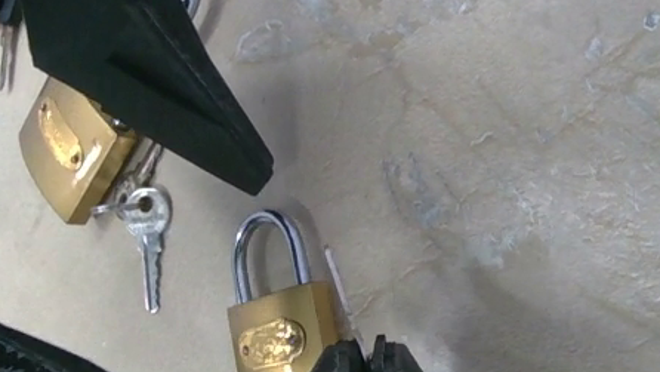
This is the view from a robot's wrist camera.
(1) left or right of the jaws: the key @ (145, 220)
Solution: left
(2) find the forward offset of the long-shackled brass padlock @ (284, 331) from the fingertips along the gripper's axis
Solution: 28 millimeters
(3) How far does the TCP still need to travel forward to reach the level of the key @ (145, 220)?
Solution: 90 millimeters
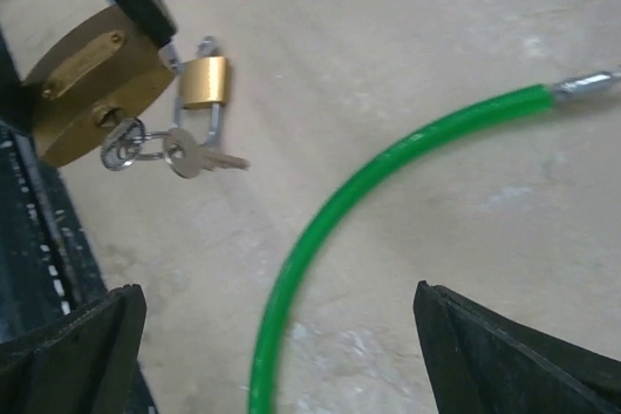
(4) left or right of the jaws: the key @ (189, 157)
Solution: left
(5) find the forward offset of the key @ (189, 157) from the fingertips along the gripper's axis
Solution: 76 millimeters
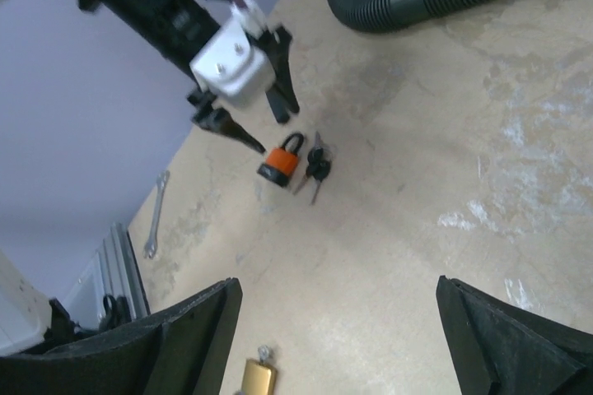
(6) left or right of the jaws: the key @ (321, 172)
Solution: left
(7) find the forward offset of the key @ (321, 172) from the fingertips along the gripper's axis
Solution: 243 millimeters
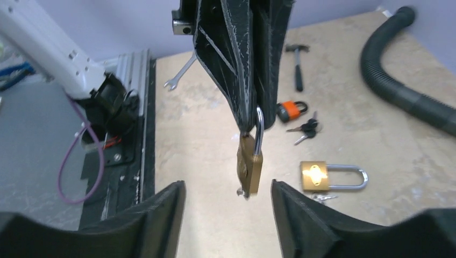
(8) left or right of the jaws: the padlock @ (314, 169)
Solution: right
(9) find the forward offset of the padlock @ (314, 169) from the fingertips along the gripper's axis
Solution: 186 millimeters
